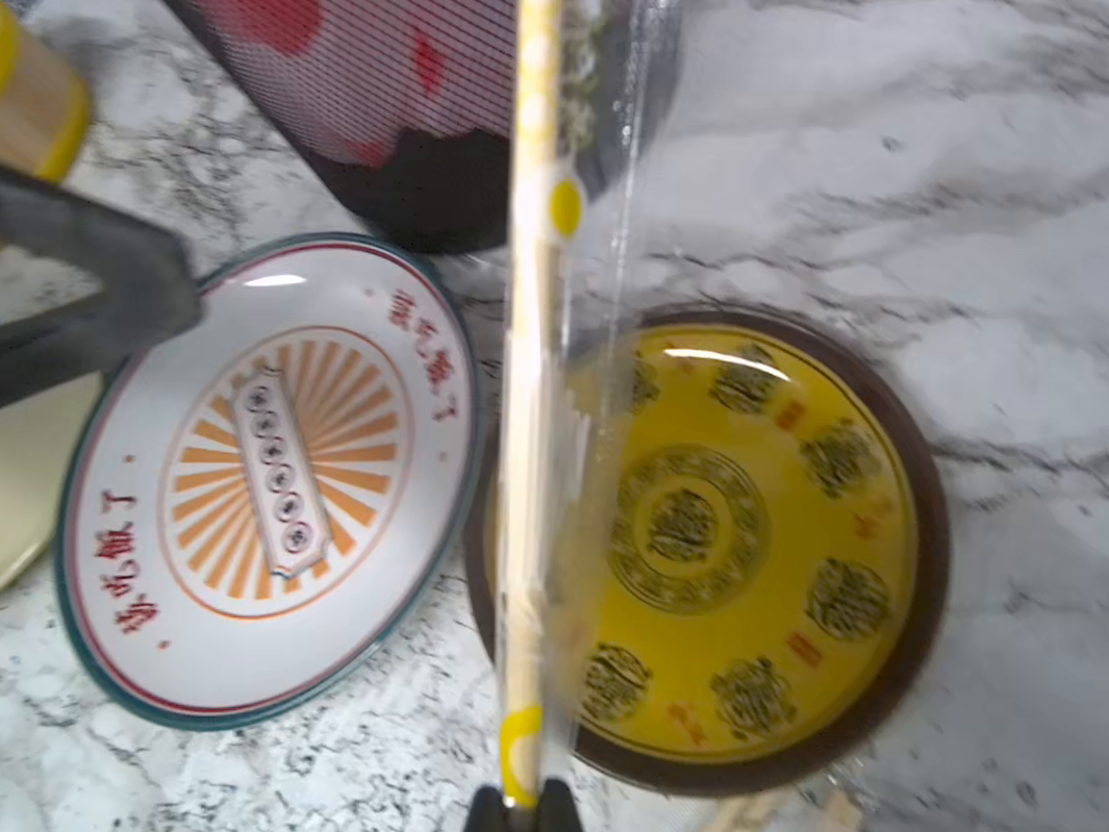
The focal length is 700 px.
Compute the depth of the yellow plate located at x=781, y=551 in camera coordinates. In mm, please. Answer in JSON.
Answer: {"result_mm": 229}
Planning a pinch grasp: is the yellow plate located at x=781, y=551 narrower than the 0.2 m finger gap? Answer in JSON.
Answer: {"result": true}
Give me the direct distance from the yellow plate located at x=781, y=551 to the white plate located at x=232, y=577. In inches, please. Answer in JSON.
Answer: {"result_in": 8.4}
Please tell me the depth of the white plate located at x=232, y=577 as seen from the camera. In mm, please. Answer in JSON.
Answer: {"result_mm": 289}
